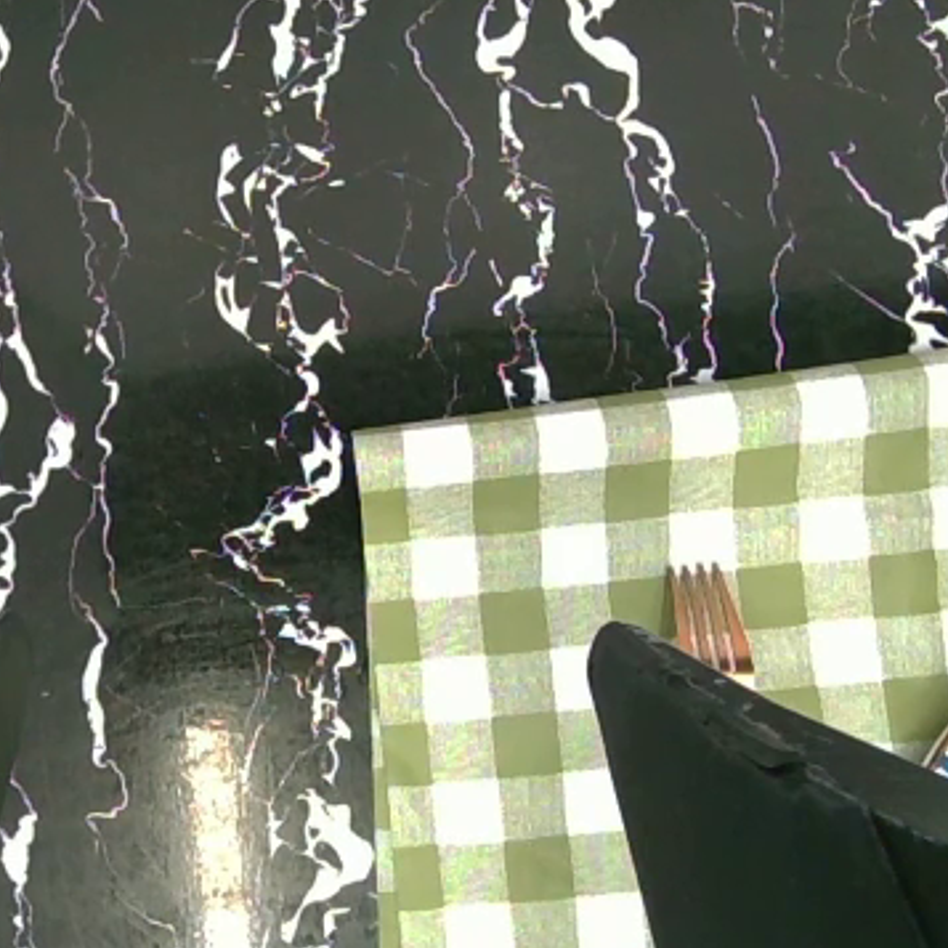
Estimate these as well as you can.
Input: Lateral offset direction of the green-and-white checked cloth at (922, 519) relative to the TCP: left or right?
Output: Right.
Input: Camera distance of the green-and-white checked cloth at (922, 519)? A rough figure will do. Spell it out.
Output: Forty centimetres.
